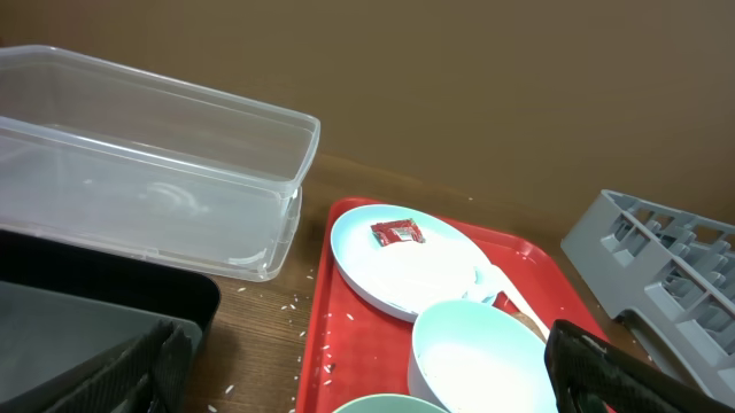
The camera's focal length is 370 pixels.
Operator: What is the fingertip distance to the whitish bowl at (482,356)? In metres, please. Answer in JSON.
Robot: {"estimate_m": 0.248}
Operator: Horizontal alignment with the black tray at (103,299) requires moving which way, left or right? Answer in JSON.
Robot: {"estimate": "left"}
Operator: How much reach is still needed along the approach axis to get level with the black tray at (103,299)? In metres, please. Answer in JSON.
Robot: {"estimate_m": 0.140}
